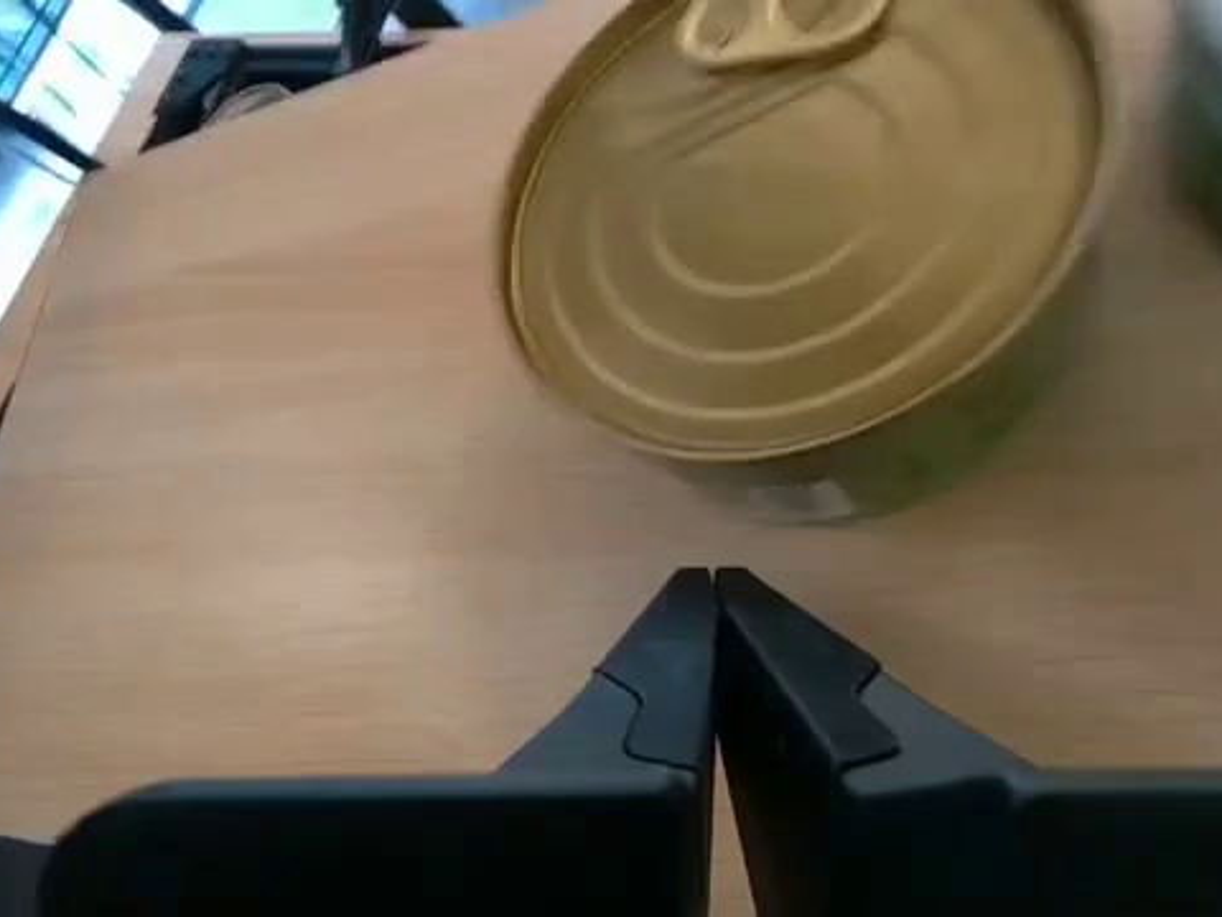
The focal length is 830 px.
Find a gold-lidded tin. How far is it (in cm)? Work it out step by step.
Pixel: (805, 199)
Endpoints: (502, 261), (1075, 261)
Span in pixels = 1075 - 502 = 573 px
Real span ~ 7.8 cm
Depth = focal length * real span / span in pixels = 830 * 7.8 / 573 = 11.3 cm
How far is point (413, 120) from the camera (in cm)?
19.9
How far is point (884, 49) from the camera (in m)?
0.109
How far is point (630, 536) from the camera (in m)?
0.137
